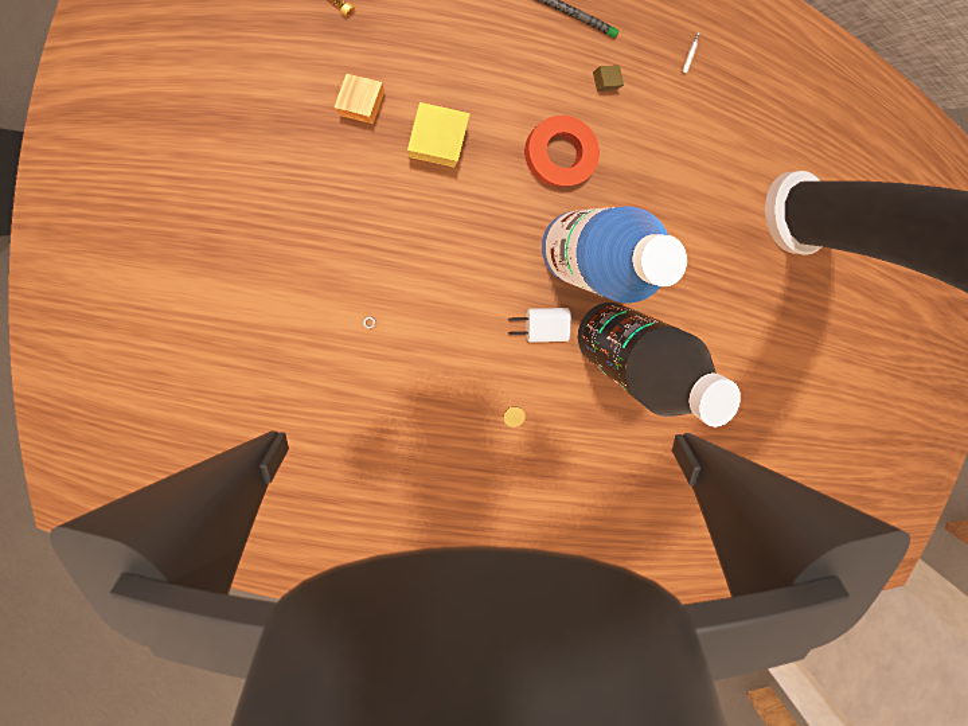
Question: What is the separation between the fingertips and the bottle located at (656, 363)?
A. 44.9 cm
B. 22.1 cm
Answer: B

Question: Compute the left/right, up/down and forward/back components of the move to the cube located at (437, 135), in the hand frame.
A. right: 3.4 cm, up: 7.6 cm and forward: 29.3 cm
B. left: 3.4 cm, up: 7.6 cm and forward: 29.3 cm
C. right: 3.4 cm, down: 7.6 cm and forward: 29.3 cm
D. left: 3.4 cm, down: 7.6 cm and forward: 29.3 cm
Answer: B

Question: aligned with the plug located at (546, 324) within 4.9 cm?
A. No
B. Yes
Answer: A

Question: Estimate how far the block located at (608, 78) sits to the left or right of the gripper tips.
A. left: 11.0 cm
B. right: 11.0 cm
Answer: B

Question: Which side of the fingers is the coin located at (514, 416) on, and how far over?
A. left: 3.0 cm
B. right: 3.0 cm
Answer: B

Question: What is the depth gap between the gripper fingertips and the roll of tape located at (581, 144), along the approach direction only?
A. 17.2 cm
B. 32.9 cm
C. 62.8 cm
Answer: B

